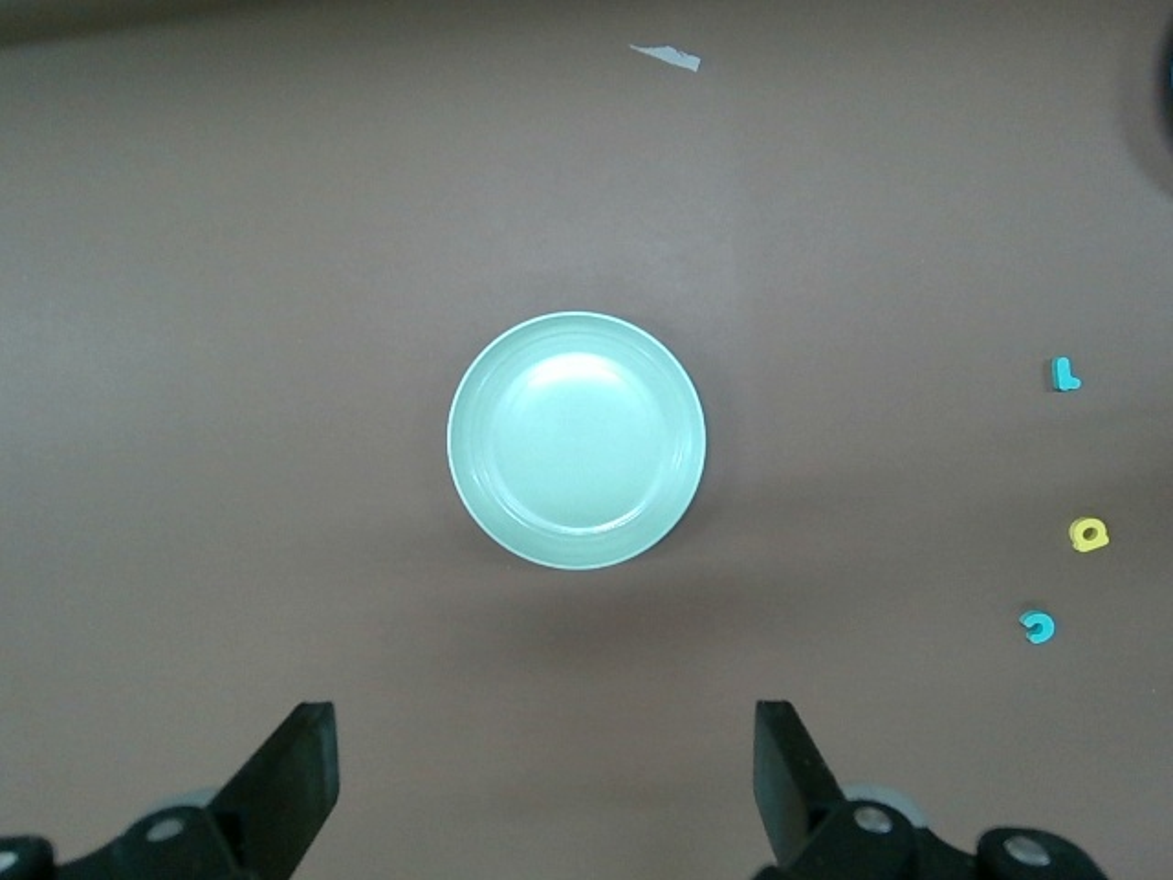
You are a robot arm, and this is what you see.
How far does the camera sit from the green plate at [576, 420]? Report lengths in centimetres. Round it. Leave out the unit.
55
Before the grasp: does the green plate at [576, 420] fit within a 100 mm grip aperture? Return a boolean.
False
